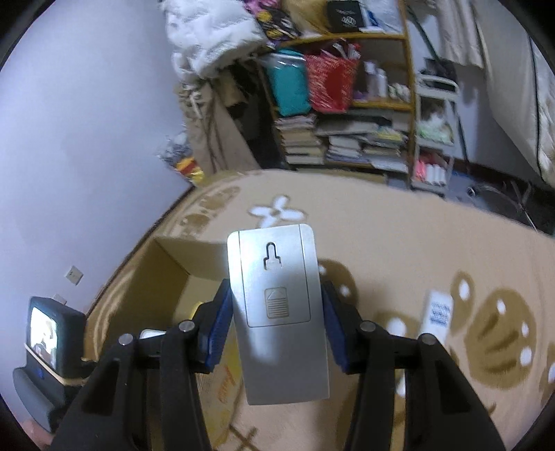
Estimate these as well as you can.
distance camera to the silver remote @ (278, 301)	105 mm
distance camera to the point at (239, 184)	530 mm
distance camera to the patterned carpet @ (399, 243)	294 mm
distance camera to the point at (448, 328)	177 mm
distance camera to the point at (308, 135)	987 mm
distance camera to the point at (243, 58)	700 mm
